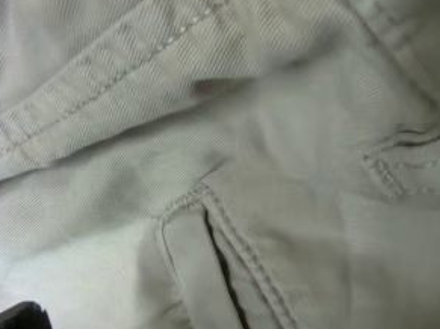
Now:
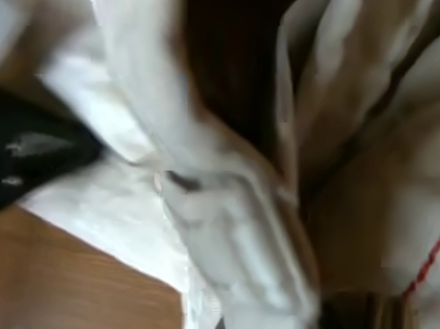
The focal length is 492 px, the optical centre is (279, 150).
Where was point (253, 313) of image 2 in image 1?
moved
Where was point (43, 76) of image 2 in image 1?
out of view
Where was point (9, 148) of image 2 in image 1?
out of view
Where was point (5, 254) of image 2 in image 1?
out of view
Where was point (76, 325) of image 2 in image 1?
out of view
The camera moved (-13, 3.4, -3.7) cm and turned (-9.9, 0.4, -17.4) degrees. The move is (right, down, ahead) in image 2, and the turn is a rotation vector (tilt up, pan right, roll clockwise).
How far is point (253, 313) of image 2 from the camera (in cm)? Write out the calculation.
Same point in image 1: it moved, so can't triangulate
Depth by eye: about 7.5 cm
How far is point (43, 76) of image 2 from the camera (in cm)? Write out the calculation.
Same point in image 1: out of view, so can't triangulate
Depth by eye: about 28.8 cm
